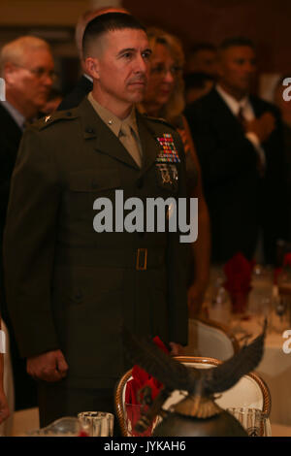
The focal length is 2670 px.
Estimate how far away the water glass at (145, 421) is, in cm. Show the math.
Endpoints: (124, 410), (161, 410)
True span ~ 8.6 cm
Span in pixels = 161 - 124 = 37 px
Distance = focal length * true span / span in pixels = 2670 * 8.6 / 37 = 620.6 cm
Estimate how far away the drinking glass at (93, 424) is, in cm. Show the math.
Endpoints: (77, 417), (114, 417)
True span ~ 8.4 cm
Span in pixels = 114 - 77 = 37 px
Distance = focal length * true span / span in pixels = 2670 * 8.4 / 37 = 606.2 cm
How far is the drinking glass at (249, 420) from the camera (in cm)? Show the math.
Endpoints: (227, 408), (270, 435)
True span ~ 11.7 cm
Span in pixels = sqrt((270 - 227)**2 + (435 - 408)**2) = 51 px
Distance = focal length * true span / span in pixels = 2670 * 11.7 / 51 = 612.5 cm
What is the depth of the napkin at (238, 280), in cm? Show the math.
Endpoints: (239, 253), (234, 314)
True span ~ 17.7 cm
Span in pixels = sqrt((239 - 234)**2 + (314 - 253)**2) = 61 px
Distance = focal length * true span / span in pixels = 2670 * 17.7 / 61 = 774.7 cm
